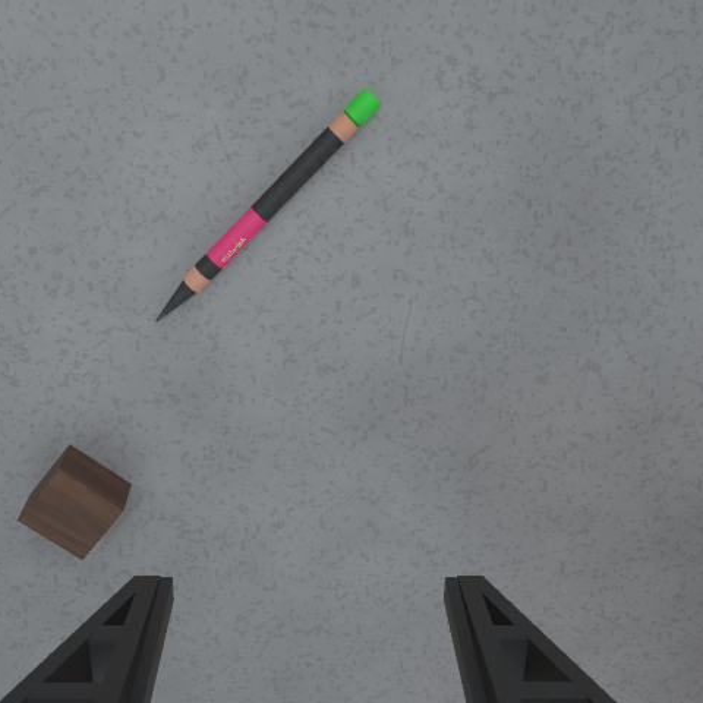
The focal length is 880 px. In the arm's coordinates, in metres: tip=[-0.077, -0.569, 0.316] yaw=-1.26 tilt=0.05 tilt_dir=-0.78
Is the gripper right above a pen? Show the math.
Pen: pixel (274, 198)
Where the gripper would land: (285, 253)
Offset right in the image ≈ -0.004 m
Offset up in the image ≈ 0.023 m
Image right, in the arm's axes = (cos(yaw), sin(yaw)) = (cos(-1.26), sin(-1.26)) = (0.306, -0.952)
Image up, in the arm's axes = (-sin(yaw), cos(yaw)) = (0.952, 0.306)
Move = offset right × image right + offset up × image up = -0.004 × (0.306, -0.952) + 0.023 × (0.952, 0.306) = (0.021, 0.011) m
New position = tip + move = (-0.077, -0.569) + (0.021, 0.011) = (-0.056, -0.558) m
Distance to move = √(0.021² + 0.011²) = 0.024 m
Lined up (within 0.02 m)? 0.024 ≥ 0.02, so no
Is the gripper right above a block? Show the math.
Block: pixel (75, 503)
Where the gripper would land: (285, 253)
Offset right in the image ≈ -0.085 m
Offset up in the image ≈ -0.095 m
Image right, in the arm's axes = (cos(yaw), sin(yaw)) = (cos(-1.26), sin(-1.26)) = (0.306, -0.952)
Image up, in the arm's axes = (-sin(yaw), cos(yaw)) = (0.952, 0.306)
Move = offset right × image right + offset up × image up = -0.085 × (0.306, -0.952) + (-0.095) × (0.952, 0.306) = (-0.116, 0.052) m
New position = tip + move = (-0.077, -0.569) + (-0.116, 0.052) = (-0.193, -0.517) m
Distance to move = √((-0.116)² + 0.052²) = 0.127 m
Lined up (within 0.02 m)? 0.127 ≥ 0.02, so no
